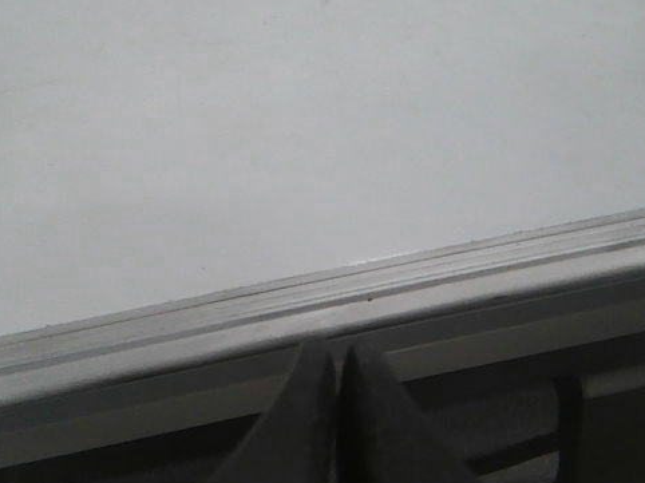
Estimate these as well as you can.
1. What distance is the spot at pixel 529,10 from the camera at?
21.2 centimetres
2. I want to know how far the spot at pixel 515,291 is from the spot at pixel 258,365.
8.2 centimetres
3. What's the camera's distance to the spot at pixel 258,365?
20.4 centimetres
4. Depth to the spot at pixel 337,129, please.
20.7 centimetres
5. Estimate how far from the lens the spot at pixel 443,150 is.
20.9 centimetres
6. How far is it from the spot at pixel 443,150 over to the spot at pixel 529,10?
5.5 centimetres
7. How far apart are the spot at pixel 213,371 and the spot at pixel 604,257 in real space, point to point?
12.6 centimetres
